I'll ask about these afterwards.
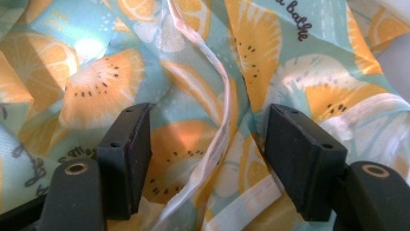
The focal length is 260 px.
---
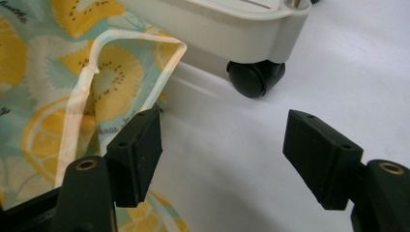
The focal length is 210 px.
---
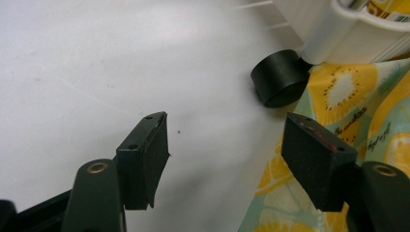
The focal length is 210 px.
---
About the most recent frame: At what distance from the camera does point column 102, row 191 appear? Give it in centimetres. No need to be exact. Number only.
6
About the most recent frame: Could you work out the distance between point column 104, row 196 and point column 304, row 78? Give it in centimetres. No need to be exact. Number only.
19
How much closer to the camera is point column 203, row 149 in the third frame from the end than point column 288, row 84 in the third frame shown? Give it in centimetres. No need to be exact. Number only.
10
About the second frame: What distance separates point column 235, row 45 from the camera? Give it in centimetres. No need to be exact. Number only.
13
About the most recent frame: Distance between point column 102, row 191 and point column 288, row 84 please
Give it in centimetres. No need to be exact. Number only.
18
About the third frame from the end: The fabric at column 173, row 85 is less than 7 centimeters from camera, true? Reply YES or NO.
NO
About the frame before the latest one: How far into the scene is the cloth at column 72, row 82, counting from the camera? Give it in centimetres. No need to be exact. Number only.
11
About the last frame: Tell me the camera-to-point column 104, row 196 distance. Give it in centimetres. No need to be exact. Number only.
6
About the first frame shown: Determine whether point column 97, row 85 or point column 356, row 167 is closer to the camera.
point column 356, row 167
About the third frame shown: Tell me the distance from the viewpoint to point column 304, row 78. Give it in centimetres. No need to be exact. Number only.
19
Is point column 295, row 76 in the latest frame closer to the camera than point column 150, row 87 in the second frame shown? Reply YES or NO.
NO
